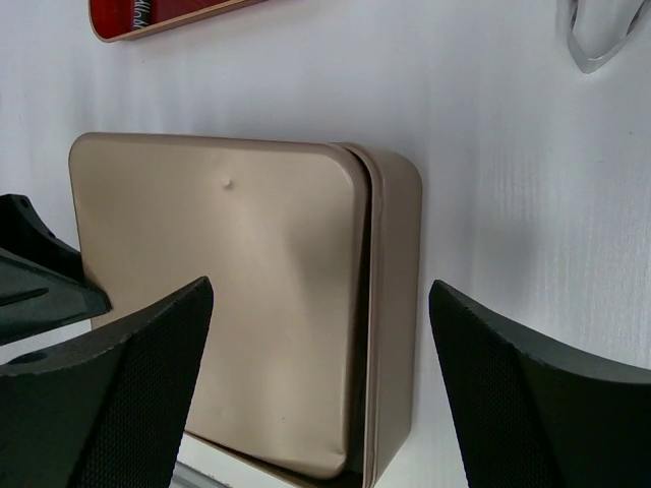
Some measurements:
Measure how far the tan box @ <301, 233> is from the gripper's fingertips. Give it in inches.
1.5
